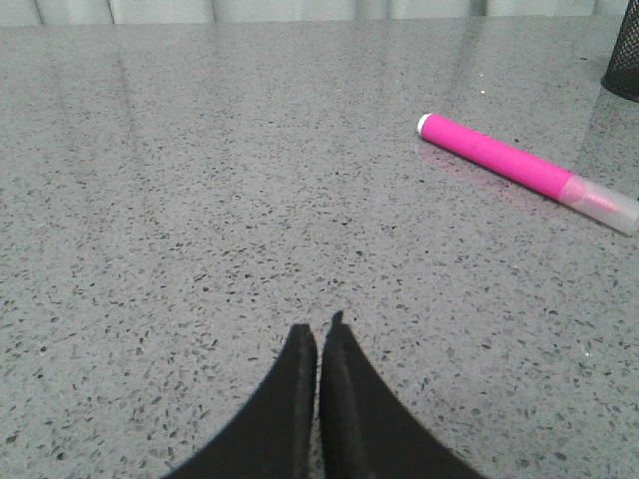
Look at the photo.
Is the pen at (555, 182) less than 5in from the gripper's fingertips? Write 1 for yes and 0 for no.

0

